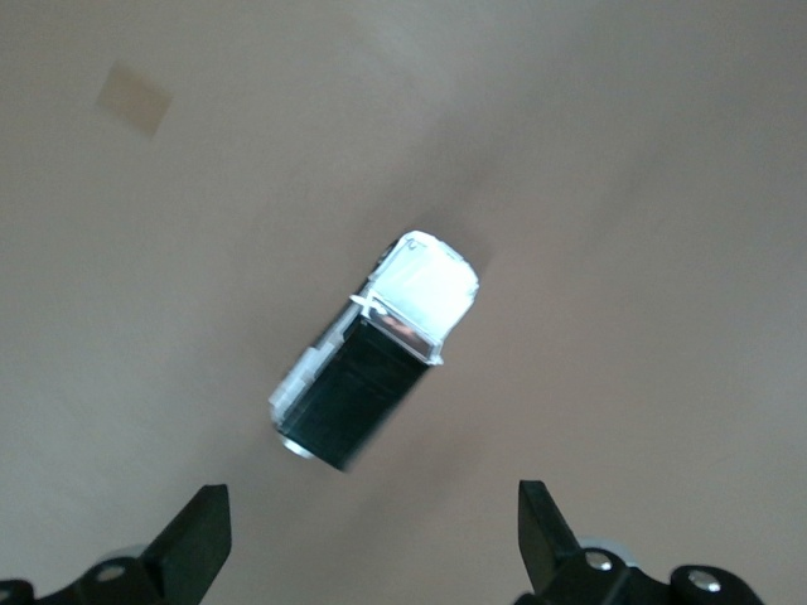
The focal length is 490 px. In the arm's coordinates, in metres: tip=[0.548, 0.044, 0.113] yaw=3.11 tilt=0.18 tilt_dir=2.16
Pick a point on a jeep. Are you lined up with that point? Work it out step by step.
Jeep: at (372, 367)
Spot straight below the gripper: (369, 396)
Offset right in the picture: about 0.002 m
Offset up in the picture: about 0.015 m
Picture right, in the arm's axes = (cos(yaw), sin(yaw)) = (cos(3.11), sin(3.11)) = (-1.000, 0.032)
Picture up, in the arm's axes = (-sin(yaw), cos(yaw)) = (-0.032, -1.000)
Move = offset right * picture right + offset up * picture up = 0.002 * (-1.000, 0.032) + 0.015 * (-0.032, -1.000) = (-0.002, -0.015) m
Target = tip + move = (0.548, 0.044) + (-0.002, -0.015) = (0.546, 0.029) m
Length of the move = sqrt((-0.002)^2 + (-0.015)^2) = 0.015 m
Lined up (within 0.02 m)? 0.015 < 0.02, so yes
